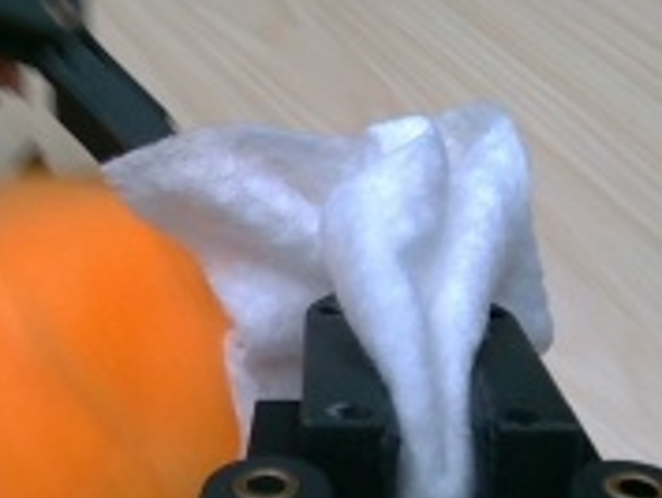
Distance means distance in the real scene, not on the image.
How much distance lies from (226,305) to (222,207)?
0.044ft

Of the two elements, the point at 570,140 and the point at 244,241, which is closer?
the point at 244,241

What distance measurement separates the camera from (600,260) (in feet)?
0.88

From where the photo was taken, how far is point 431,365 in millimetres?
84

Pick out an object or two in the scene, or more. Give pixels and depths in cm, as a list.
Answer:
- crumpled white tissue (409, 245): 9.0 cm

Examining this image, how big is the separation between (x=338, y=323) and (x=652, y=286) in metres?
0.20

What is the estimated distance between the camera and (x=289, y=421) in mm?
82

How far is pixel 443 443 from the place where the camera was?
8.0 cm

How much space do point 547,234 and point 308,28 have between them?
0.493ft

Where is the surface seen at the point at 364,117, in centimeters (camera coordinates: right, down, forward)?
(1.3, -5.1, 32.0)

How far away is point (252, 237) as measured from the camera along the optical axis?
0.340ft

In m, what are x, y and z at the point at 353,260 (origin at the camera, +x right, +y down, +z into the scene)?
(0.002, 0.001, 0.088)

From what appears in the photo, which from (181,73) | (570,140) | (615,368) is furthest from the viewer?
(181,73)

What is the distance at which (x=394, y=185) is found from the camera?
92mm

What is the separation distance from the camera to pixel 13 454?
0.355 feet

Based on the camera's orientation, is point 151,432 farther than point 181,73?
No

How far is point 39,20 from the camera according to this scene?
0.519 feet

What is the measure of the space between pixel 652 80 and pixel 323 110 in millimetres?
132
